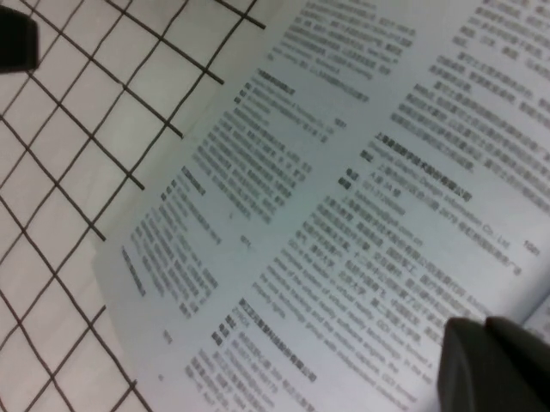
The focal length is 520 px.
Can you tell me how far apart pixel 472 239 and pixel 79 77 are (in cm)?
29.4

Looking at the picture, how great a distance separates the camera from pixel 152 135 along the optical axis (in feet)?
1.081

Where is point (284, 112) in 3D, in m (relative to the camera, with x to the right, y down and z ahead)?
(0.006, -0.058, 0.288)

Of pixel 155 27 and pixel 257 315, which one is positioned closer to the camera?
pixel 257 315

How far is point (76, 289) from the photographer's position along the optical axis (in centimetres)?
32.8

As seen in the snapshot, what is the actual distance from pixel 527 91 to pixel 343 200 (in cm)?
9.4

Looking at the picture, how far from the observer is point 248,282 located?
27.1 centimetres

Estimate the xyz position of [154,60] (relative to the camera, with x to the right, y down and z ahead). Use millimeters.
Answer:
(-79, -104, 347)

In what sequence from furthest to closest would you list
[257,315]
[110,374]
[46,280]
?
[46,280] → [110,374] → [257,315]

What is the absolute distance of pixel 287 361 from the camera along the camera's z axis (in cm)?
25.0

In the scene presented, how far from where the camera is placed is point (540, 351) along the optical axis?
0.098 metres

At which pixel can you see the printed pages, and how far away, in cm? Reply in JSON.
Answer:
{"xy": [327, 198], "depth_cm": 26.2}

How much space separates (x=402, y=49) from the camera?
10.44 inches

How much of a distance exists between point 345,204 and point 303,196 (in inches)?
0.92

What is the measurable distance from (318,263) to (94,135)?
19.2 centimetres

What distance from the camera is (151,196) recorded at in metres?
0.317

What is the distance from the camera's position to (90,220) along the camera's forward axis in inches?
13.26

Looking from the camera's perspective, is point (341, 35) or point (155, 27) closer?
point (341, 35)
